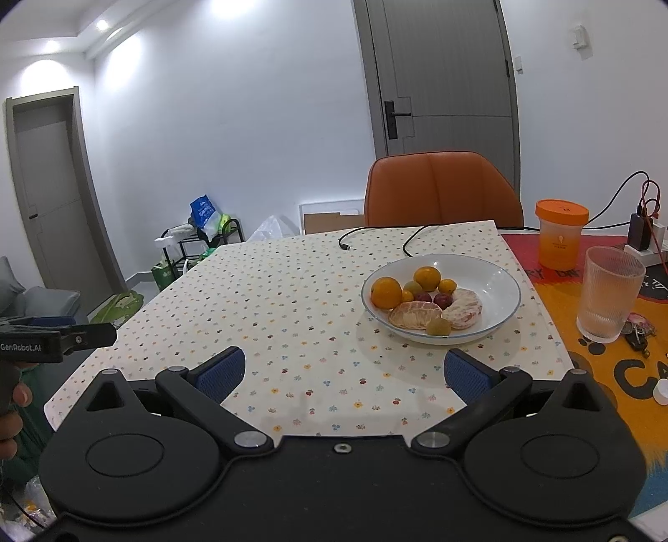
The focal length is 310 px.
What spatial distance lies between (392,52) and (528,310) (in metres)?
1.72

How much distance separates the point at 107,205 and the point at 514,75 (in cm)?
332.6

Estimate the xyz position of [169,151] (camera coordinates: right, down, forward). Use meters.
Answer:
(-1.322, -0.946, 1.972)

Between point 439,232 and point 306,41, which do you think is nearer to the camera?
point 439,232

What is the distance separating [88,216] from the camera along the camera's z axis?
2090 mm

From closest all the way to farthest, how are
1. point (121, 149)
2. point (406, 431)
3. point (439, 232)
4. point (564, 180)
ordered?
1. point (406, 431)
2. point (439, 232)
3. point (564, 180)
4. point (121, 149)

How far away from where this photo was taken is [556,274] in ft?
1.45

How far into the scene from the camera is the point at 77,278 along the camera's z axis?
6.577 feet

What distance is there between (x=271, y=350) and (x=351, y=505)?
355 mm

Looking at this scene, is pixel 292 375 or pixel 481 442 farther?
pixel 292 375

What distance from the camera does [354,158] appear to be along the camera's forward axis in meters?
1.80

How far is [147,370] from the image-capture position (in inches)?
14.16

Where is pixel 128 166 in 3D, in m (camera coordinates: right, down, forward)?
(-1.835, -0.941, 2.080)

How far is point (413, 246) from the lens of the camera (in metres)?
0.62

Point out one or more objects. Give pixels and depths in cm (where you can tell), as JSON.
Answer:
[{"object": "orange jar", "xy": [560, 239], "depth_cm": 42.8}, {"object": "big orange", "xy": [385, 292], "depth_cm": 38.1}, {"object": "ribbed glass", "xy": [609, 292]}, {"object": "white bowl", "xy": [496, 287], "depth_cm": 39.0}]

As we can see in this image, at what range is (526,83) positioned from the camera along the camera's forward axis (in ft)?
3.99

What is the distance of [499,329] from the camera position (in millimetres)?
348

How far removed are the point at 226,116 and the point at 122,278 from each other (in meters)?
1.81
